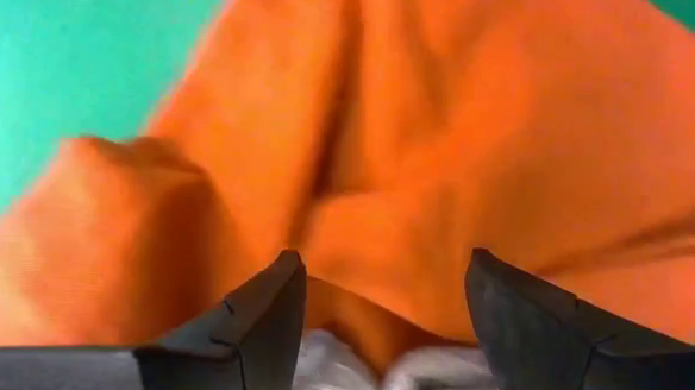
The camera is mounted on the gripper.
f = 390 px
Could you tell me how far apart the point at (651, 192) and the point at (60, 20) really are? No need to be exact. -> They're about 220mm apart.
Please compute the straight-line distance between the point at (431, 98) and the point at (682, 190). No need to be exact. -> Around 89mm.
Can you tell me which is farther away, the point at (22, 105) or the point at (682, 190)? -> The point at (22, 105) sits farther back.
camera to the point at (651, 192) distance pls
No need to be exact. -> Maybe 129mm.
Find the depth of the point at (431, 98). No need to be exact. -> The point at (431, 98) sits about 135mm away.
